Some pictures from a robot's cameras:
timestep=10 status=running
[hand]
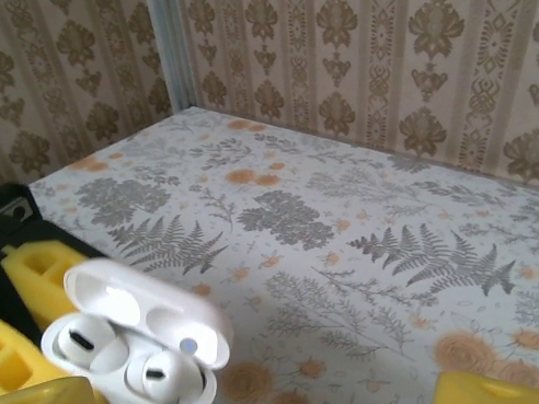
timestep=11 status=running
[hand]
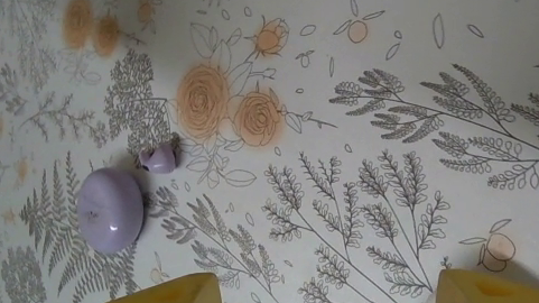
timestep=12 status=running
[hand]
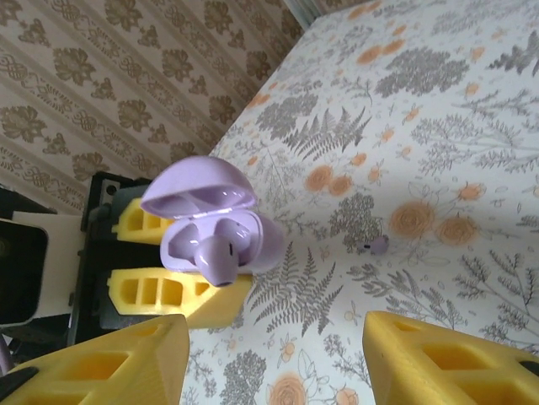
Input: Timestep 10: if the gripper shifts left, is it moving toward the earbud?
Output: yes
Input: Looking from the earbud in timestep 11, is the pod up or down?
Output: down
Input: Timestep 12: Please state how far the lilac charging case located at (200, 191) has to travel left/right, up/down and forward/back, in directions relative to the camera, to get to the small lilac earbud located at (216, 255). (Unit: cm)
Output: 0.6 right, 2.0 down and 0.7 back
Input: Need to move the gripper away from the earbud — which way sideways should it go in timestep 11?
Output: right
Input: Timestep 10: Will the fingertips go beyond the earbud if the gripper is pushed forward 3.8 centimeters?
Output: yes
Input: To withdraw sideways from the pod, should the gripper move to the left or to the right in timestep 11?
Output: right
